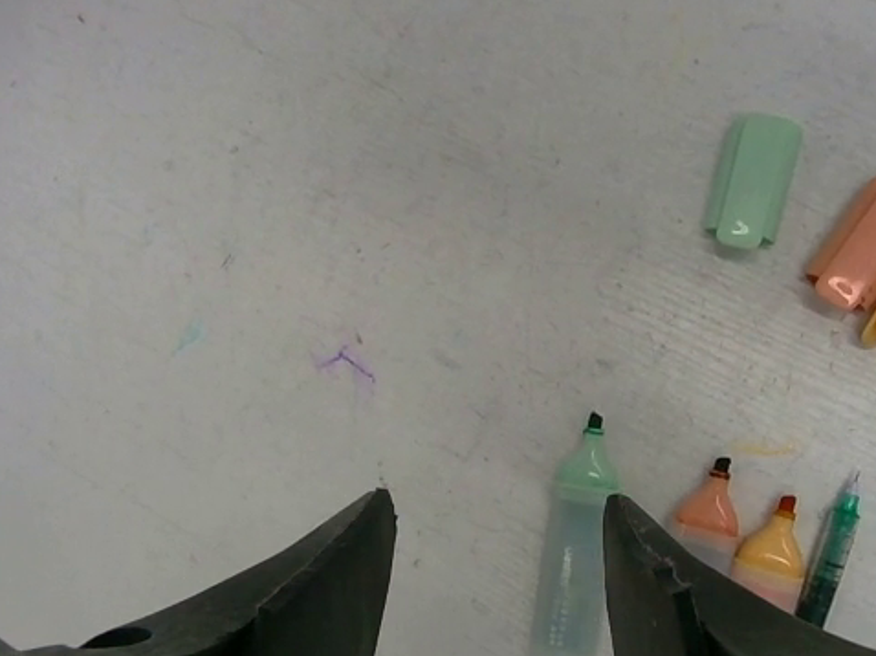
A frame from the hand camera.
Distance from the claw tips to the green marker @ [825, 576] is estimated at 14.2 centimeters.
